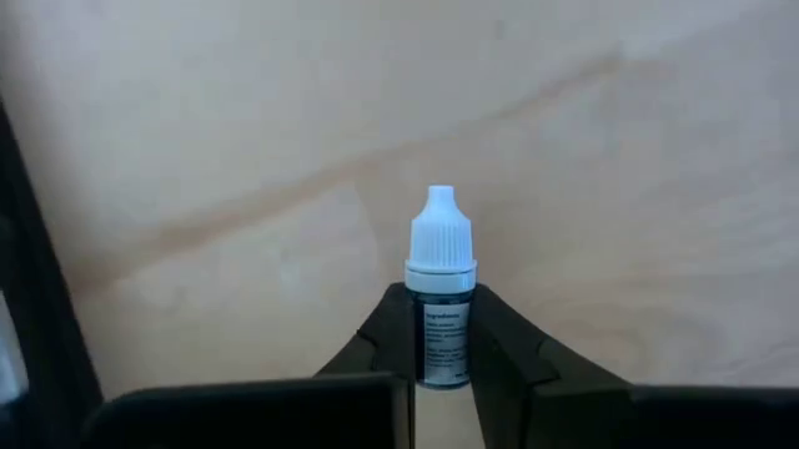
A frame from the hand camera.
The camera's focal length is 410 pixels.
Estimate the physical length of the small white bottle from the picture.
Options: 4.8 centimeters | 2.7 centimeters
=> 4.8 centimeters
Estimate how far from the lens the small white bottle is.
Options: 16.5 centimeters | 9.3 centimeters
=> 9.3 centimeters
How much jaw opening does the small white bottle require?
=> 1.6 centimeters
